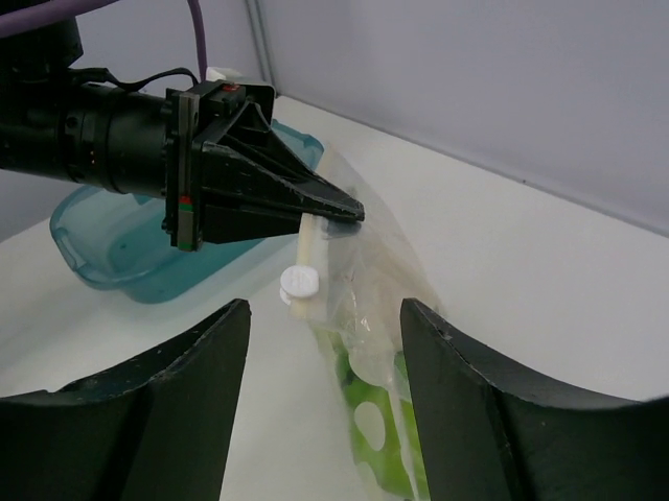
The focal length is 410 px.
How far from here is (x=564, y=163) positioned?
59.0 centimetres

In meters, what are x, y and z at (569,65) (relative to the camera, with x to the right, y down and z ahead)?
(0.298, -0.240, 0.513)

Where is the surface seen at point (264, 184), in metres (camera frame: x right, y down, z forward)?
(-0.033, -0.033, 0.193)

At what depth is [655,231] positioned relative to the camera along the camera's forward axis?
1.798 ft

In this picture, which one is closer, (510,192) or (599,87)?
(599,87)

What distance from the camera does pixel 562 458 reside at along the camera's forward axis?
0.05 metres

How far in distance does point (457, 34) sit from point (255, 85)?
0.44 metres

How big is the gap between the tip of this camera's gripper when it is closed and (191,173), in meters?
0.10

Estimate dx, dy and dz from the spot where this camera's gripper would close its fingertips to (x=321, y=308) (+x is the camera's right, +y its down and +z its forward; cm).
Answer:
(-0.1, 0.0, 0.5)

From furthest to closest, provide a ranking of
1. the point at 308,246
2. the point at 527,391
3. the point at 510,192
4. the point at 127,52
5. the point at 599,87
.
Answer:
1. the point at 127,52
2. the point at 510,192
3. the point at 599,87
4. the point at 308,246
5. the point at 527,391

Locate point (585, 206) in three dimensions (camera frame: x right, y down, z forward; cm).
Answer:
(37.3, -7.1, 60.2)

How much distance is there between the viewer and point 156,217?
65.0 cm

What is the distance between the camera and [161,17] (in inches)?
29.27

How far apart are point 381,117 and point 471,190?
265mm

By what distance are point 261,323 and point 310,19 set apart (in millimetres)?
602

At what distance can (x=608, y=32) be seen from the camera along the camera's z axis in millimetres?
467

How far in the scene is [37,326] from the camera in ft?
1.71

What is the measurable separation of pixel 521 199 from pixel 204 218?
527 millimetres

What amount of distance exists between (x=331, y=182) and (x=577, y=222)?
464 mm

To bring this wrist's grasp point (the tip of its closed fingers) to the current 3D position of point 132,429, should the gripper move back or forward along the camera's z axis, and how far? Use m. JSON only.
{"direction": "back", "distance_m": 0.089}

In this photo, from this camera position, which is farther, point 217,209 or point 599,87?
point 599,87

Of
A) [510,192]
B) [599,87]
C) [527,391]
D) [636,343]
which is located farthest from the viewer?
[510,192]

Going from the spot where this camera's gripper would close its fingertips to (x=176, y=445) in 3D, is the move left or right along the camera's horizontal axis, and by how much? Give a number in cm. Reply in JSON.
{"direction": "left", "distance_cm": 2.6}

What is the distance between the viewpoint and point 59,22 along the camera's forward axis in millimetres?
188

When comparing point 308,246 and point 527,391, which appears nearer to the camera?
point 527,391

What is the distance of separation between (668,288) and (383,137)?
49.2 centimetres

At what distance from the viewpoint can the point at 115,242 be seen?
0.62 m
